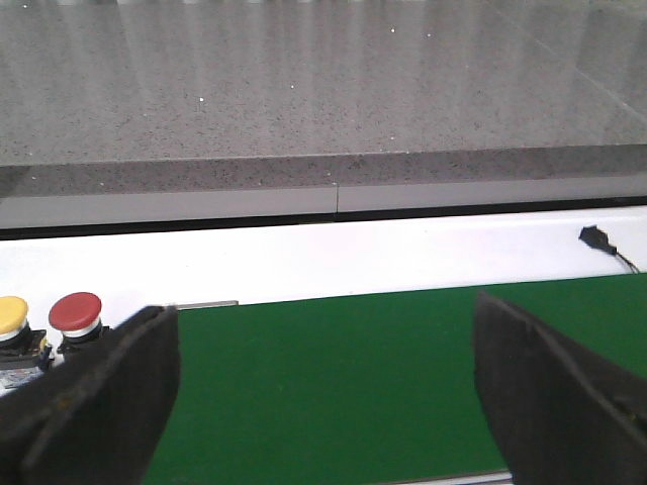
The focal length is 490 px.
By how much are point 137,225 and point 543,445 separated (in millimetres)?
563

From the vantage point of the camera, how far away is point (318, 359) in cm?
36.0

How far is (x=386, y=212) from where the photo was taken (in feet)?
2.00

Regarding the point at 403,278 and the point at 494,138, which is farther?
the point at 494,138

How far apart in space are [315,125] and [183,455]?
392 millimetres

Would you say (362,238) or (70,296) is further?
(362,238)

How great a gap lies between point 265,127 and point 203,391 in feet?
1.09

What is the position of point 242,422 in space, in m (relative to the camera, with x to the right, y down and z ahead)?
(-0.053, 0.130, 0.321)

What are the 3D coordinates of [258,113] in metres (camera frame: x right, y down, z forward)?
(-0.082, -0.132, 0.613)

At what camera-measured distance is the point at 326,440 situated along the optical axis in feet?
1.02

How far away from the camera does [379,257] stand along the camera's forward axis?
55.1 cm

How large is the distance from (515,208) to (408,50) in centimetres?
32.9

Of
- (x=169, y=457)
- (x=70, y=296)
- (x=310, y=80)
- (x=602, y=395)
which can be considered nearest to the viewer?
(x=602, y=395)

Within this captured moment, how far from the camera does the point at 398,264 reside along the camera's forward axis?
0.54 meters

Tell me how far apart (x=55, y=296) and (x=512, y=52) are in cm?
72.8

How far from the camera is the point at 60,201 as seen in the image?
1.809ft

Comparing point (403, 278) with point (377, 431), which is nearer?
point (377, 431)

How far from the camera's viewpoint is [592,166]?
1.902ft

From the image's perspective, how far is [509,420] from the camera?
3.75 inches

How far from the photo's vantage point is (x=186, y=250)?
55.6cm

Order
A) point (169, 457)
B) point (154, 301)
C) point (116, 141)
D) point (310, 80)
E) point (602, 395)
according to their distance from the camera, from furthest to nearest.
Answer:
point (310, 80)
point (116, 141)
point (154, 301)
point (169, 457)
point (602, 395)

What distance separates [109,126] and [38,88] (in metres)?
0.17

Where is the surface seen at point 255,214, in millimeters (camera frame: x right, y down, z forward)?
(-83, -6, 592)
